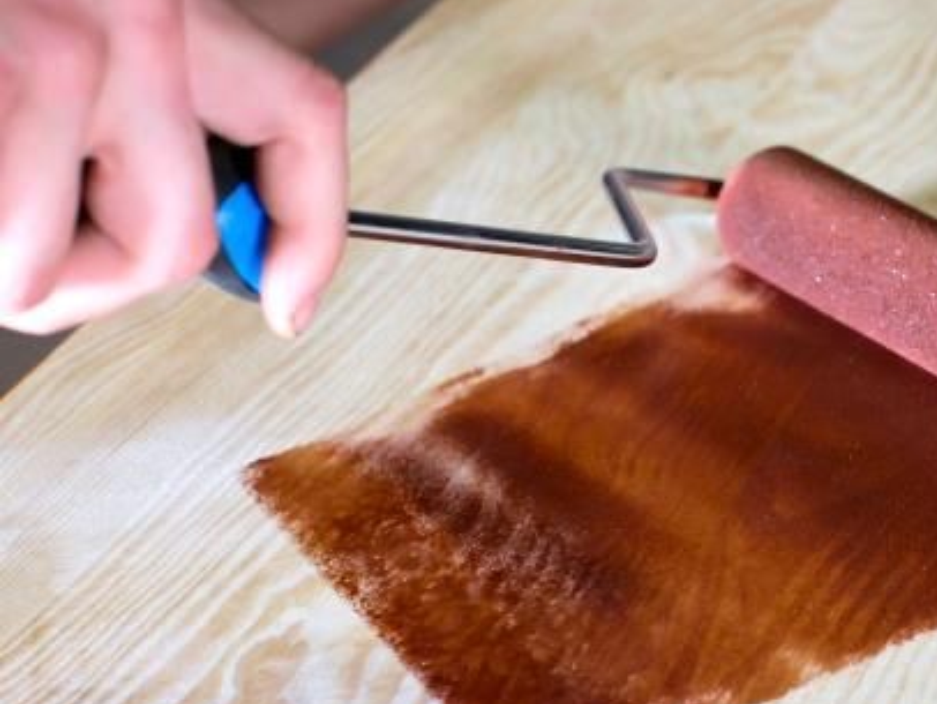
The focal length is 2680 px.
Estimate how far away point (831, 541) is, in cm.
60.2
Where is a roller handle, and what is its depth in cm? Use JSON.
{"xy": [236, 220], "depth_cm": 58.3}
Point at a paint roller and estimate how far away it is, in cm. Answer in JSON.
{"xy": [845, 282], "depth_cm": 65.4}
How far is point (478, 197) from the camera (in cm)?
71.8
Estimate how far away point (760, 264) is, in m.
0.677
